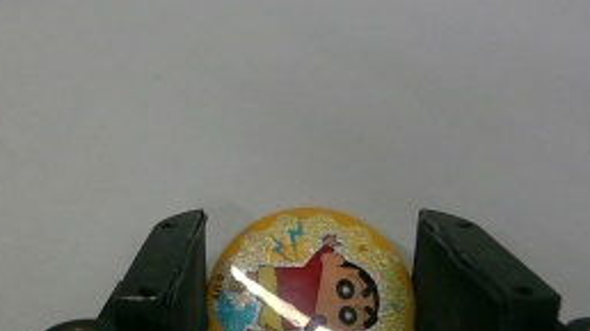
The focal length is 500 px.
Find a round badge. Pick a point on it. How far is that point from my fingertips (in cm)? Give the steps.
Where the fingertips would meet: pixel (306, 245), depth: about 11.2 cm
Round badge: pixel (309, 293), depth: about 9.0 cm
Forward = object depth - fingertip depth = 9.0 - 11.2 = -2.2 cm
Right of the fingertips: about -0.1 cm
Down from the fingertips: about 0.7 cm
Straight-line distance = sqrt(forward^2 + right^2 + down^2) = sqrt((-2.2)^2 + (-0.1)^2 + 0.7^2) = 2.3 cm
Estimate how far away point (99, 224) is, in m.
0.119
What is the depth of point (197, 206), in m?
0.121
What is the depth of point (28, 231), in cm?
11.8
